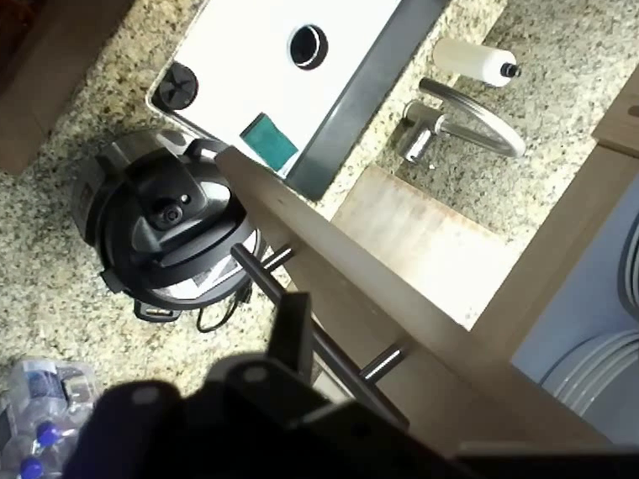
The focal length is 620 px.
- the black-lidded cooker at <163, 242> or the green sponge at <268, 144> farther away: the green sponge
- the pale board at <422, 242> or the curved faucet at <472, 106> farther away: the pale board
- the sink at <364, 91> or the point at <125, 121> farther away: the sink at <364, 91>
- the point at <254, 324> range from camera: 127.1 cm
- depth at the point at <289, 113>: 129.4 cm
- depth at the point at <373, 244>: 116.3 cm
